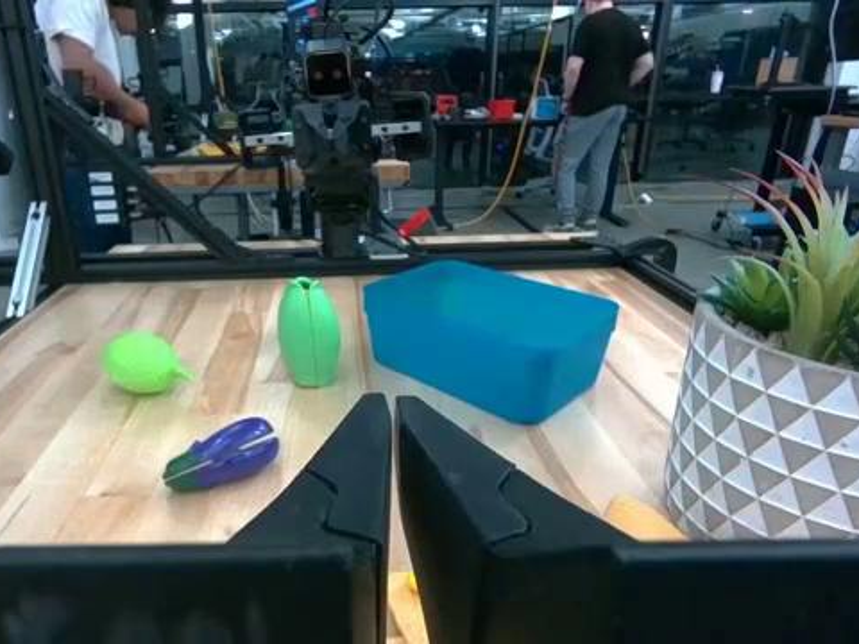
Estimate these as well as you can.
[request] Calling sorted(objects, key=lambda o: o.y) on pixel coordinates with y pointing down, which is last, the blue tupperware or the glossy purple plastic toy eggplant?
[reply] the glossy purple plastic toy eggplant
[request] Scanning this image left to right, as in English, would you reach the glossy purple plastic toy eggplant after or before the centre?
[reply] before
[request] Viewing this photo on a small screen that starts at the top and scrolls down, which of the blue tupperware or the glossy purple plastic toy eggplant comes into view last?
[reply] the glossy purple plastic toy eggplant
[request] Which object has less sideways clearance from the picture's right border, the blue tupperware or the glossy purple plastic toy eggplant?
[reply] the blue tupperware
